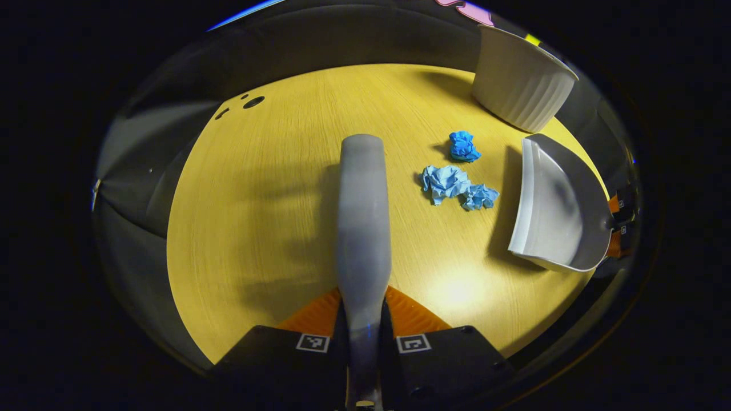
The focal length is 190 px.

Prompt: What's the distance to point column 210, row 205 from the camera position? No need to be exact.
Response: About 19 cm.

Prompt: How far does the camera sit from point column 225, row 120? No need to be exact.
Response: About 27 cm.

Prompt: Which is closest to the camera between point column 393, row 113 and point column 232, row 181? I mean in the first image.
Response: Point column 232, row 181.

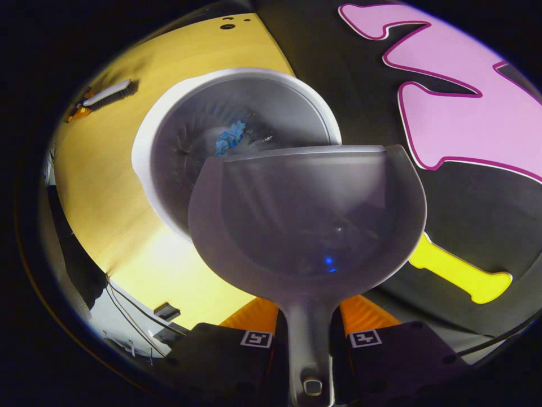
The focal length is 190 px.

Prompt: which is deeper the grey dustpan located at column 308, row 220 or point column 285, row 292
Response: The grey dustpan located at column 308, row 220.

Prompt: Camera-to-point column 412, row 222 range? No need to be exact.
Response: About 12 cm.

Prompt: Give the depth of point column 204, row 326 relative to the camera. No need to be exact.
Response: About 7 cm.

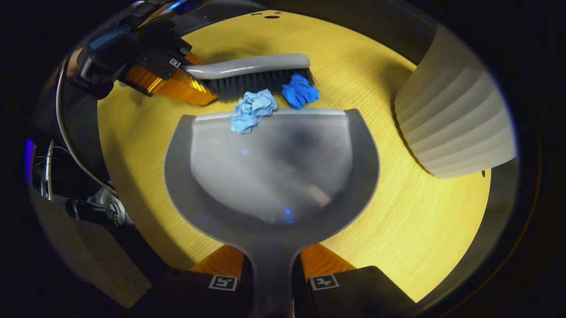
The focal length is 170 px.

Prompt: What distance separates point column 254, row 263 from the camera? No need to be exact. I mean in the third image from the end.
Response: About 17 cm.

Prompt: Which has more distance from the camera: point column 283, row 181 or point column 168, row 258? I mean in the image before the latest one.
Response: Point column 168, row 258.

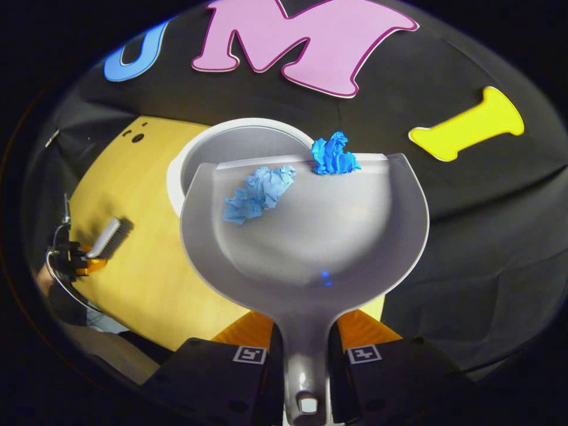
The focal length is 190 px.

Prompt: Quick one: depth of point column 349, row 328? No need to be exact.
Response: About 9 cm.

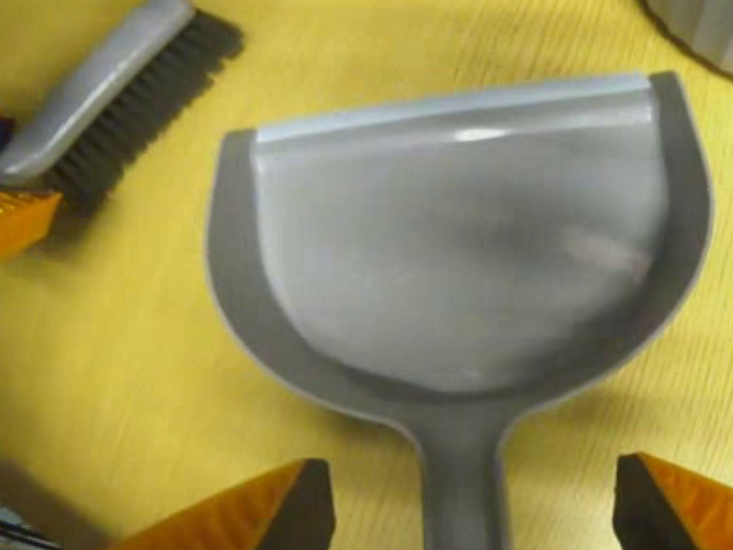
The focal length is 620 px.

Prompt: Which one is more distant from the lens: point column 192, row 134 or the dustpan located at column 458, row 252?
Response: Point column 192, row 134.

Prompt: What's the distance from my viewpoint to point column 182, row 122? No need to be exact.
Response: About 30 cm.

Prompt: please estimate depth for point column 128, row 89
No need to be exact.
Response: About 30 cm.

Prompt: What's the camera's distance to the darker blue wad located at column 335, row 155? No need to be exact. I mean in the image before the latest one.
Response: About 17 cm.

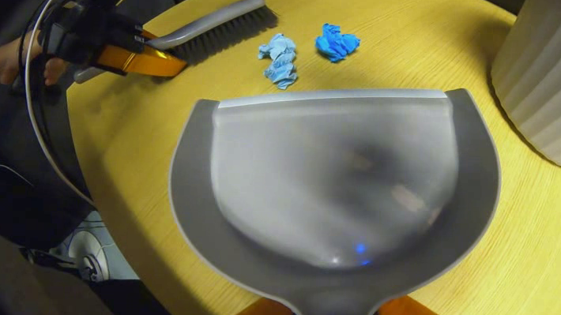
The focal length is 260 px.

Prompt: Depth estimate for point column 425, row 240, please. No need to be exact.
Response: About 13 cm.

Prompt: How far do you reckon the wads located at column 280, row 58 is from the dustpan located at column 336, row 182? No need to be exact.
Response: About 17 cm.

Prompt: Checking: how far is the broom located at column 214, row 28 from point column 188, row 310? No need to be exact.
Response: About 35 cm.

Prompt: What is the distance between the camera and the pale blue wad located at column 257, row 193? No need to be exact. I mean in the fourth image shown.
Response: About 18 cm.

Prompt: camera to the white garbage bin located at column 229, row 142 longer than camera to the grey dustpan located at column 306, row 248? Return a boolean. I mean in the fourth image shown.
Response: True

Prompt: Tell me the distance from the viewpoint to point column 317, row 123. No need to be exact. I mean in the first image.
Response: About 24 cm.

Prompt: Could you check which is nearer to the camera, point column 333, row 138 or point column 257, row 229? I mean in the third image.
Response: Point column 257, row 229.

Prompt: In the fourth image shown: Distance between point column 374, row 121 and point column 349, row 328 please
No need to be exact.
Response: About 39 cm.

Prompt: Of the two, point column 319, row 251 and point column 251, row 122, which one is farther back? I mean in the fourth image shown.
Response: Point column 251, row 122.

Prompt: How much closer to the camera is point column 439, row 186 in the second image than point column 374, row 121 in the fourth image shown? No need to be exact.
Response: 13 cm.

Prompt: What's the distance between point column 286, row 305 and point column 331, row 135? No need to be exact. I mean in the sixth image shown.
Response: About 13 cm.

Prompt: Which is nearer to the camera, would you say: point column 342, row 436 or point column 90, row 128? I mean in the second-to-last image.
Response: Point column 342, row 436.

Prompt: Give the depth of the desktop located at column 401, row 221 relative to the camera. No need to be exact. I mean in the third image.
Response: About 16 cm.

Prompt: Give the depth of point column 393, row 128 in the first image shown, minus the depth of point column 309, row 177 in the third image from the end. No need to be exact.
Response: 5 cm.

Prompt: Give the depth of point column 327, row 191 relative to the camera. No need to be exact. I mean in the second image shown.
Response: About 17 cm.

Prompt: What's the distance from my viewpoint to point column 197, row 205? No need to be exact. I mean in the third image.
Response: About 13 cm.

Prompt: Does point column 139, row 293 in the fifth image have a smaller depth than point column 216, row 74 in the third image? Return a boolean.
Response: False

